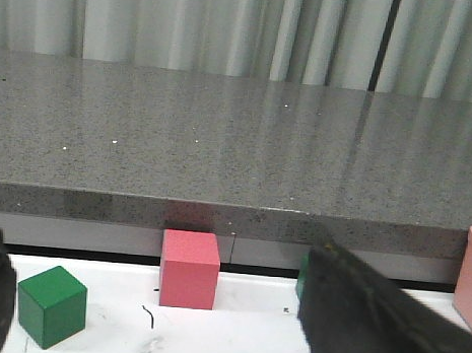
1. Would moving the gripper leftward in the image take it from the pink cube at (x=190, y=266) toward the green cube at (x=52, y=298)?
yes
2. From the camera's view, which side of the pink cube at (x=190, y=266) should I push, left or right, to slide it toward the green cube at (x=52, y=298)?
right
